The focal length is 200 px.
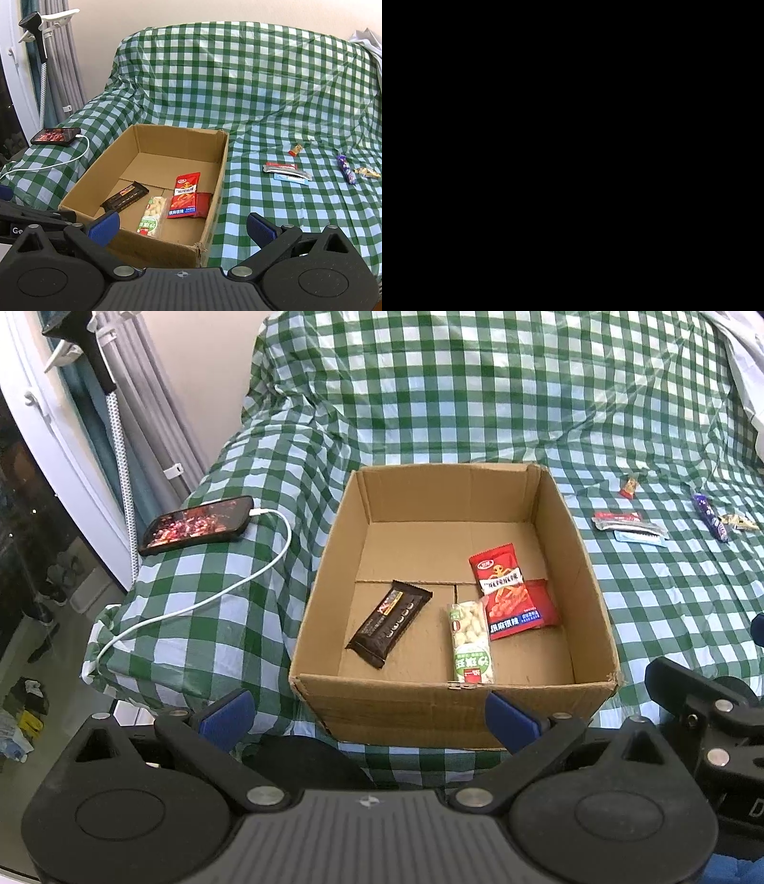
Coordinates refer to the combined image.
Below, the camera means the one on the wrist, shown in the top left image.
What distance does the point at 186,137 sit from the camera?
0.546 m

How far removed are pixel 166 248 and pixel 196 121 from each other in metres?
0.599

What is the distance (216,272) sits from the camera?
0.055 metres

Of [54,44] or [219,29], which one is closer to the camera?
[219,29]

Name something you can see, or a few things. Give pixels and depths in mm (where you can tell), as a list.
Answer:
- small red-and-gold candy (295, 149): 622 mm
- gold-wrapped candy (367, 172)
- red-and-silver bar (285, 168): 556 mm
- purple bar (346, 169): 502 mm
- green-and-white checked cover (238, 80): 723 mm

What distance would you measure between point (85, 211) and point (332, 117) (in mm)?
927

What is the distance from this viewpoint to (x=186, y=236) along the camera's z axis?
0.371 metres

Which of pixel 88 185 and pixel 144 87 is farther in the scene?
pixel 144 87

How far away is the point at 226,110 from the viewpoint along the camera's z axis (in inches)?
30.24

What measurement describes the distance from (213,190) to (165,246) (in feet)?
0.772

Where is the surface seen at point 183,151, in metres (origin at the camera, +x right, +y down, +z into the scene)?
(-0.021, -0.012, 0.574)

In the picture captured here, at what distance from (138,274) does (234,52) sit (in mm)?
796

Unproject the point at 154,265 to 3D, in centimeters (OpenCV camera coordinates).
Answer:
(-6.2, 19.2, 31.0)

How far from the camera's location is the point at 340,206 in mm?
416

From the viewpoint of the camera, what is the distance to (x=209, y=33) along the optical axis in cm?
68.3

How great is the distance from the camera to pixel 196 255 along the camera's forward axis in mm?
258

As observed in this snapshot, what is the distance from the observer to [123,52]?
75.2 centimetres

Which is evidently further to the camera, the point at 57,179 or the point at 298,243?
the point at 57,179
